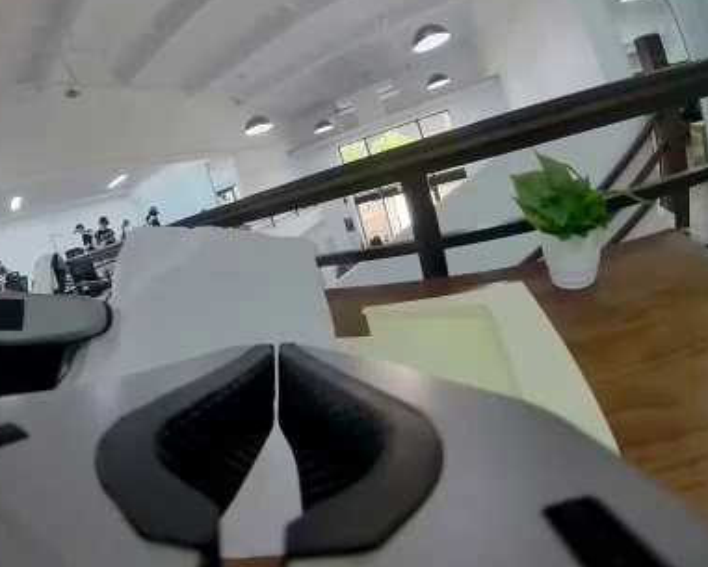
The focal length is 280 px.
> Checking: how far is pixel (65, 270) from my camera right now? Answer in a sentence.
The range from the camera to pixel (65, 270) is 62.0 in.
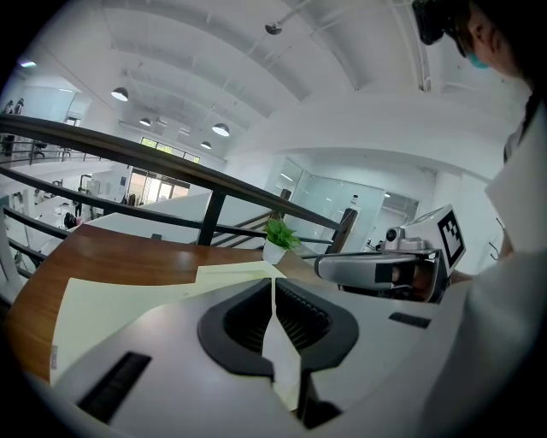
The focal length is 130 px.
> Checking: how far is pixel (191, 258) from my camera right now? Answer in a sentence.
The range from the camera to pixel (191, 258) is 14.1 in.
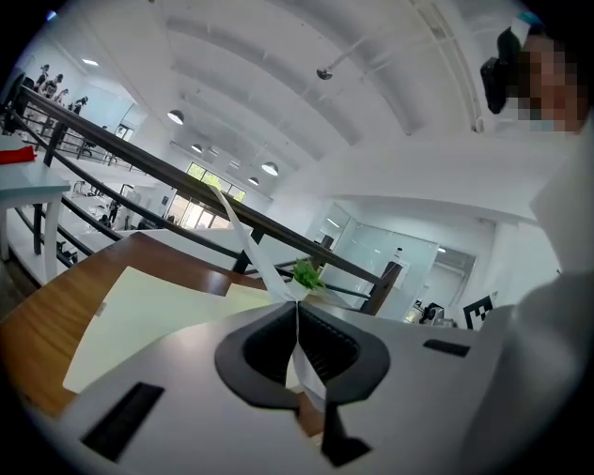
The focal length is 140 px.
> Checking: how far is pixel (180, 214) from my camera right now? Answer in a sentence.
The range from the camera to pixel (180, 214) is 175.4 in.
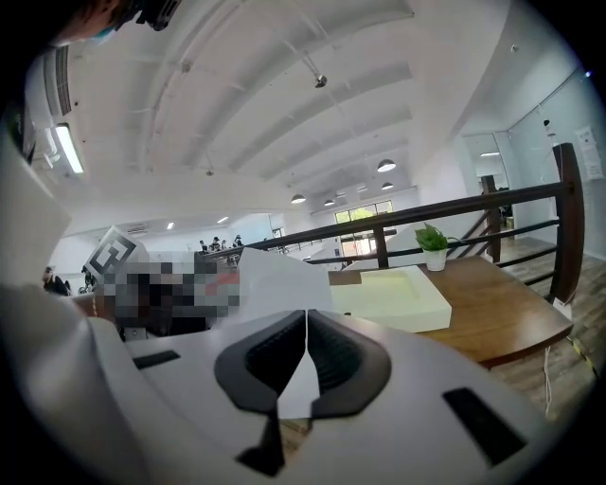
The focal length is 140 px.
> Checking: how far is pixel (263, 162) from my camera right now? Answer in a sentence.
The range from the camera to pixel (263, 162) is 162.6 in.
